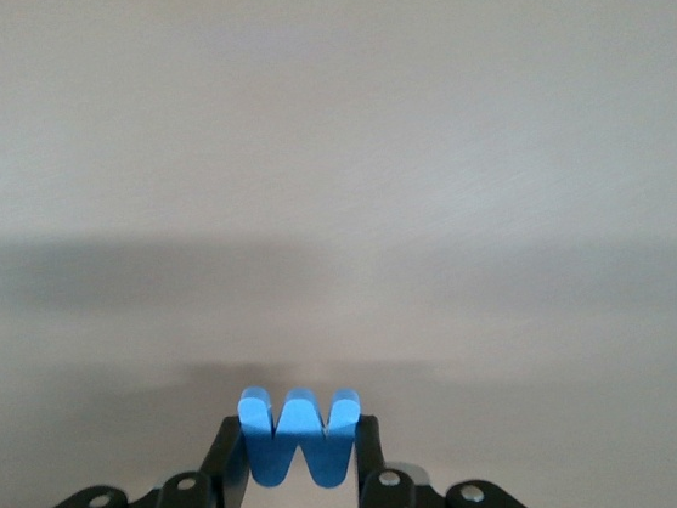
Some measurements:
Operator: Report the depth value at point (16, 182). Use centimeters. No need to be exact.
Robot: The distance from the camera to point (16, 182) is 19 centimeters.
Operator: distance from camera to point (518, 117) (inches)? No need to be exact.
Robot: Point (518, 117) has a depth from the camera of 8 inches.
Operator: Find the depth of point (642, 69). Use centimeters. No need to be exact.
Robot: Measured from the camera, point (642, 69) is 22 centimeters away.
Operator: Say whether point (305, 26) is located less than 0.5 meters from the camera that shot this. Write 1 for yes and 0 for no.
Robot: 1
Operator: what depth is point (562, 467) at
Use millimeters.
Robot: The distance from the camera to point (562, 467) is 222 millimeters.
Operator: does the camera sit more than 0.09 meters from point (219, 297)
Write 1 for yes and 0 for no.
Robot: 1
